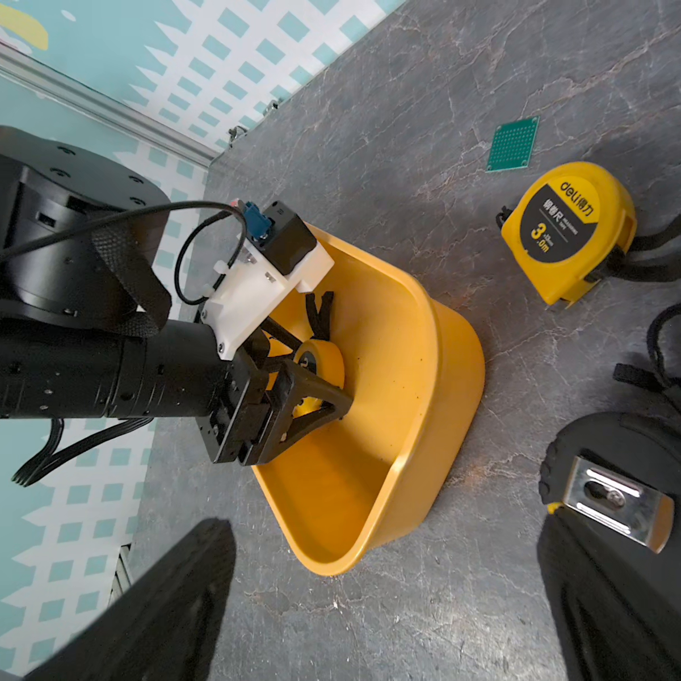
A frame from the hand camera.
the yellow plastic tape measure at (x=573, y=216) lateral side vs the fingertips: Right
lateral correction for the black rubbery tape measure at (x=618, y=462): Right by 8.7 cm
up-down alignment to the yellow plastic tape measure at (x=573, y=216), tool frame: Up by 5.2 cm
the yellow plastic tape measure at (x=573, y=216) along-axis distance ahead of gripper: 12.0 cm
end effector approach offset of the black rubbery tape measure at (x=618, y=462): 4.6 cm
